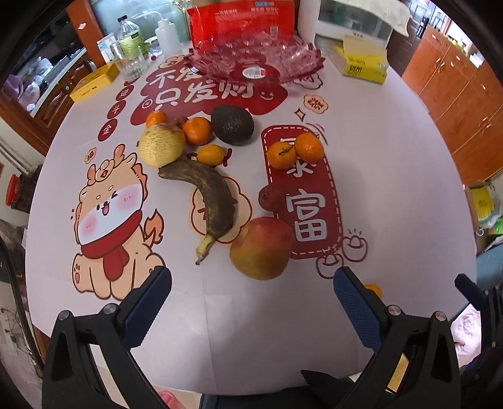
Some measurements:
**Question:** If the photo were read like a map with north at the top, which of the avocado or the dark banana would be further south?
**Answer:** The dark banana

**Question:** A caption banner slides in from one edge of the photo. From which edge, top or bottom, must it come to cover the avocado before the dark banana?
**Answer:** Top

